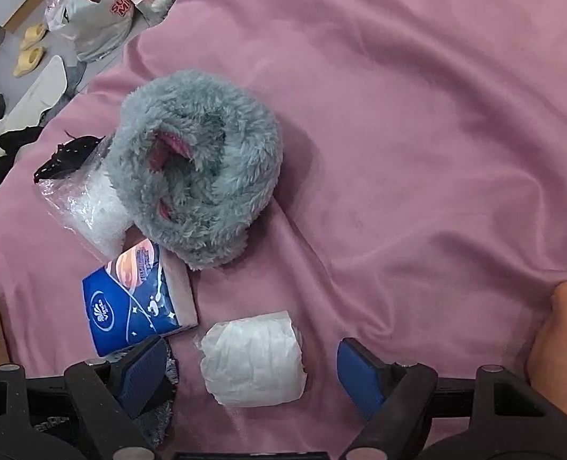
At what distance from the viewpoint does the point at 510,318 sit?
13.6cm

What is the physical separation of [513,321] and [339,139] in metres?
0.11

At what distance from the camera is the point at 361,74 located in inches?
7.46

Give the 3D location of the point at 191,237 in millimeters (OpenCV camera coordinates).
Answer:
(-40, 3, 168)

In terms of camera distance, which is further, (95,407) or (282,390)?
(282,390)

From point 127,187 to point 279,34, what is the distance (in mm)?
139

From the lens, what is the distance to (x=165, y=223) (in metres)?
0.16

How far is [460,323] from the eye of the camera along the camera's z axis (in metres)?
0.14

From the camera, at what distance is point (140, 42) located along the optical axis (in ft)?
0.96

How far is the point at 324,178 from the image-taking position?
0.19m

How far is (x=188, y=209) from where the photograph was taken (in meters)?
0.17

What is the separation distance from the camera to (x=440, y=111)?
16.8 centimetres

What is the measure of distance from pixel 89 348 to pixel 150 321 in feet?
0.26

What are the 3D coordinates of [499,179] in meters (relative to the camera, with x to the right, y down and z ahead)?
(0.092, -0.022, 0.151)

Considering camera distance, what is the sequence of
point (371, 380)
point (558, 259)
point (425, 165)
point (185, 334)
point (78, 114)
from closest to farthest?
point (371, 380) → point (558, 259) → point (425, 165) → point (185, 334) → point (78, 114)

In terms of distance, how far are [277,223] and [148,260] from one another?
0.07m

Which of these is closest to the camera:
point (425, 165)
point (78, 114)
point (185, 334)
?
point (425, 165)

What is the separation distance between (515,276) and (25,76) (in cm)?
188.6

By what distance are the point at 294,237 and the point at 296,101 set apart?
0.07m

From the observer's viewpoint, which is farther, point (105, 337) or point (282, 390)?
point (105, 337)

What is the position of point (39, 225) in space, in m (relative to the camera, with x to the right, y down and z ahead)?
(-0.202, -0.006, 0.286)

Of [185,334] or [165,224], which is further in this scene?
[185,334]

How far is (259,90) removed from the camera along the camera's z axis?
8.56 inches
